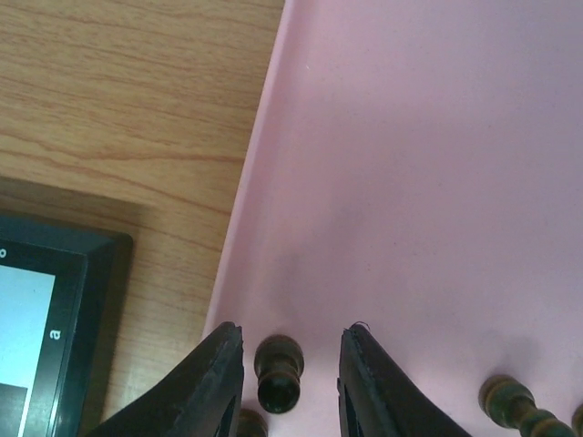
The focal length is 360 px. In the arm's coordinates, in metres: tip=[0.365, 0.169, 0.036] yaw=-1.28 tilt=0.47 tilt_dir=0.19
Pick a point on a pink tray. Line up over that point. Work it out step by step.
Pink tray: pixel (410, 202)
Where the gripper would land: (292, 321)
Gap right in the picture ≈ 0.040 m
Gap up in the picture ≈ 0.039 m
Picture right, in the arm's axes = (cos(yaw), sin(yaw)) = (cos(-1.28), sin(-1.28)) = (0.287, -0.958)
Picture up, in the arm's axes = (-sin(yaw), cos(yaw)) = (0.958, 0.287)
Move = gap right × picture right + gap up × picture up = 0.040 × (0.287, -0.958) + 0.039 × (0.958, 0.287) = (0.049, -0.027) m
New position = tip + move = (0.365, 0.169) + (0.049, -0.027) = (0.414, 0.142) m
Length of the move = √(0.049² + (-0.027)²) = 0.056 m
Lined up to begin with (within 0.02 m)? 0.056 ≥ 0.02, so no
